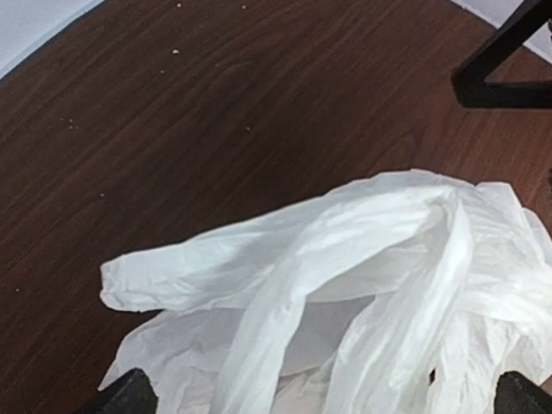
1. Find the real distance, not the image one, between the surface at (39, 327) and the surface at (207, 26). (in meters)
0.361
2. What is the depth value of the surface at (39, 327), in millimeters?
300
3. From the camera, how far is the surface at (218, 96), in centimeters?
40.0
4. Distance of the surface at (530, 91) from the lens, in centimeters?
14.8
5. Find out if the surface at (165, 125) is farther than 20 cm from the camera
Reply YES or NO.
YES.
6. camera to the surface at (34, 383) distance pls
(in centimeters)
28.0
